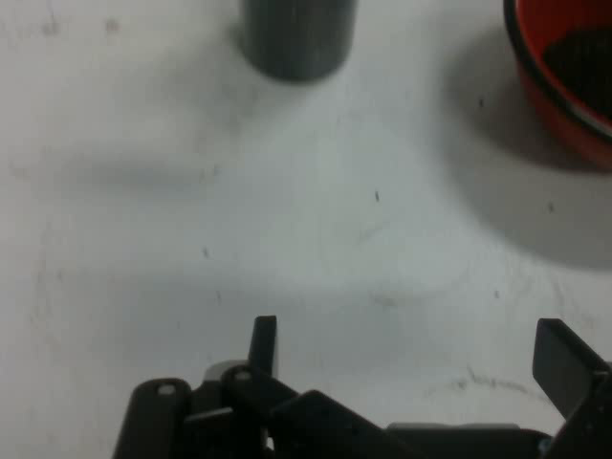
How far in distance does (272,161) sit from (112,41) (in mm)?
125

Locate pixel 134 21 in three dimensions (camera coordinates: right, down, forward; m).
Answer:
(-0.102, -0.123, 0.346)

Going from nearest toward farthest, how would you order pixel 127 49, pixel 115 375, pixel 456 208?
pixel 115 375 → pixel 456 208 → pixel 127 49

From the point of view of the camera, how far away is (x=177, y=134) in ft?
1.02

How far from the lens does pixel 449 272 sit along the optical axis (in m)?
0.28

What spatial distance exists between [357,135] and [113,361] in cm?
16.7

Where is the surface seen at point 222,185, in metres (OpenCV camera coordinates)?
(-0.043, -0.023, 0.297)

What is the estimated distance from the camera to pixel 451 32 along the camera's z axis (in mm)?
348

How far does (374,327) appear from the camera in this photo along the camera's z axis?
0.878 feet

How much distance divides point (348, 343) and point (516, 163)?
13.4 centimetres

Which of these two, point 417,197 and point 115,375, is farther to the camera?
point 417,197

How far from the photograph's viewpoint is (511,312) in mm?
273

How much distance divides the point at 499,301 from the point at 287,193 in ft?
0.38

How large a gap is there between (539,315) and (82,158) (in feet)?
0.79

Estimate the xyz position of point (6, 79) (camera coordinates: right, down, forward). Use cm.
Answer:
(-16.8, -8.3, 32.6)

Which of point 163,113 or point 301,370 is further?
point 163,113

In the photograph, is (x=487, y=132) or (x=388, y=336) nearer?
(x=388, y=336)

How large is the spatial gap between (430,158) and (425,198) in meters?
0.03

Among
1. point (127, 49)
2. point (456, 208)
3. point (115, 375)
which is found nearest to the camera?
point (115, 375)

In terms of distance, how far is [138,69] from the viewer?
1.085 ft

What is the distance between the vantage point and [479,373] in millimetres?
261

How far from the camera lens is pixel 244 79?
0.33 meters

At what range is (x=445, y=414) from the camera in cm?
25.3
